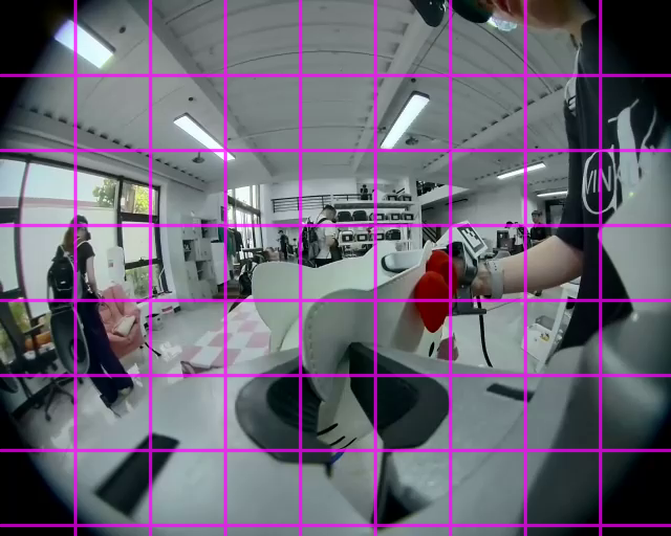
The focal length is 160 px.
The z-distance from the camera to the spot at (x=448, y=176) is 378 centimetres.
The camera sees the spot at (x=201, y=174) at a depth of 279 centimetres.
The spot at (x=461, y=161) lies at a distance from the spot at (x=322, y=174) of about 357 centimetres.
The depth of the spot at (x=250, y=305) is 75 centimetres.
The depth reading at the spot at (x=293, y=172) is 359 centimetres.
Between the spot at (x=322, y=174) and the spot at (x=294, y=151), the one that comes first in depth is the spot at (x=294, y=151).
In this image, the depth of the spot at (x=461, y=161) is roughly 290 centimetres.
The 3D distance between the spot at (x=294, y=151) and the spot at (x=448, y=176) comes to 433 centimetres.
